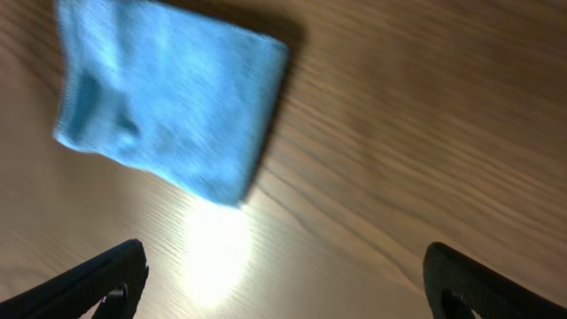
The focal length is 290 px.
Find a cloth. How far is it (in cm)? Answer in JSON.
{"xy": [175, 73], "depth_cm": 20.9}
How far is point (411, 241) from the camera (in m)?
0.213
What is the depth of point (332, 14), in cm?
20.2
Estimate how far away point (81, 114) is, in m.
0.218
